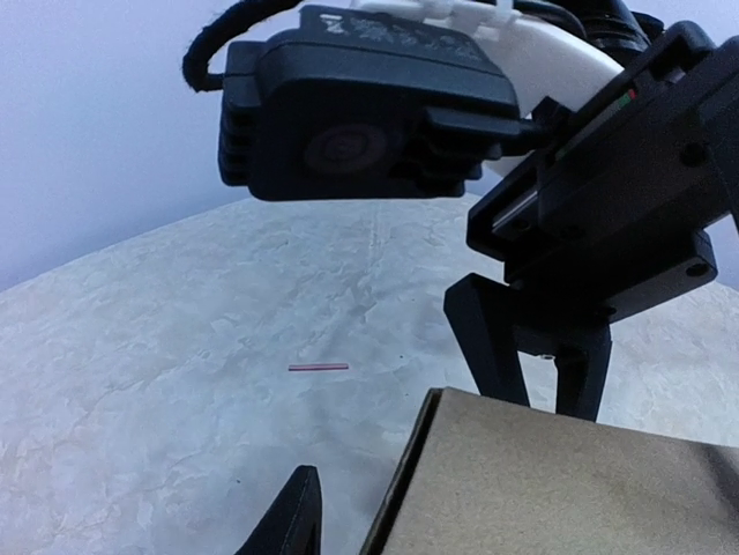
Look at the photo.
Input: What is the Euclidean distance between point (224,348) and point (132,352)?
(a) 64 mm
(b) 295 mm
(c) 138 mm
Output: a
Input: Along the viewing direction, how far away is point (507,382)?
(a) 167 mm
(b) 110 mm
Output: b
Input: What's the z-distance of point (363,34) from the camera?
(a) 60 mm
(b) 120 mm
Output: a
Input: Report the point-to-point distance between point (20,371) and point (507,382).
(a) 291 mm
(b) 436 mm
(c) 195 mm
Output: a
